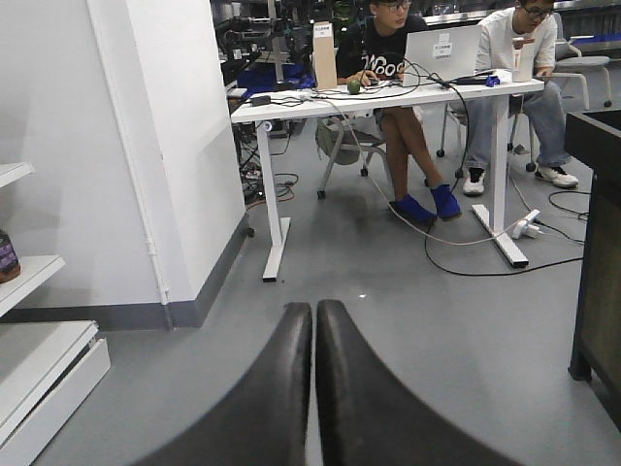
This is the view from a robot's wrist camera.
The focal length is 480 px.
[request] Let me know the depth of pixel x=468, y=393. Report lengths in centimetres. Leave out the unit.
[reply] 137.9
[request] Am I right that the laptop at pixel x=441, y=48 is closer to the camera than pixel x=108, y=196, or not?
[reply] no
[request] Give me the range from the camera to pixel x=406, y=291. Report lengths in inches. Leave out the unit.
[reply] 75.0
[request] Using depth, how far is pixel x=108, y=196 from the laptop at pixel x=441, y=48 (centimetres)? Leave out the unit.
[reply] 142.7
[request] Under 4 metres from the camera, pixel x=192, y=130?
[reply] yes
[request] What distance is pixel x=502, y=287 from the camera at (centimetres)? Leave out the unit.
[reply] 186.5
